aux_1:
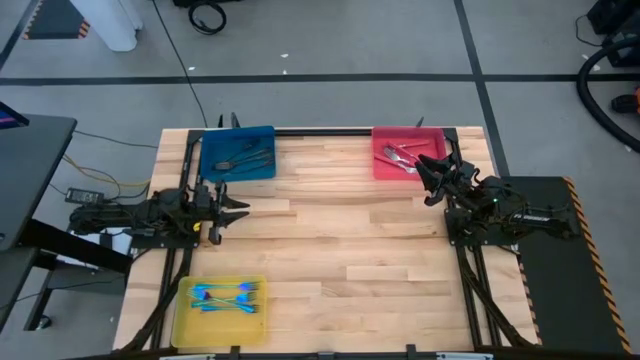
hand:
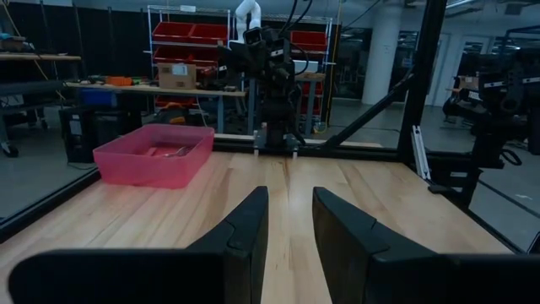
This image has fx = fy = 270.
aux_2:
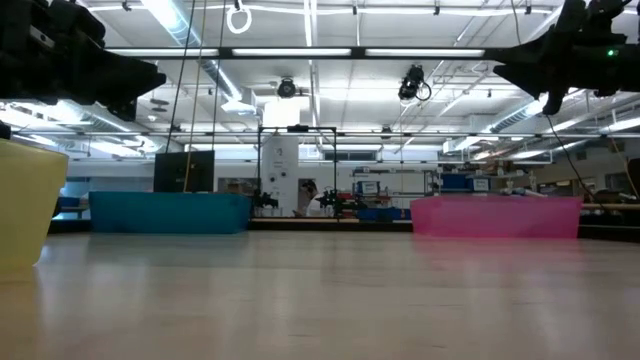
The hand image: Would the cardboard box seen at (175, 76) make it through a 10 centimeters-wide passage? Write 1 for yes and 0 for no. 0
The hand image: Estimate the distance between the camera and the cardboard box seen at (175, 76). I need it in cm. Approx. 264 centimeters.
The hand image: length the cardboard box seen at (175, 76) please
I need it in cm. Approx. 36 centimeters.
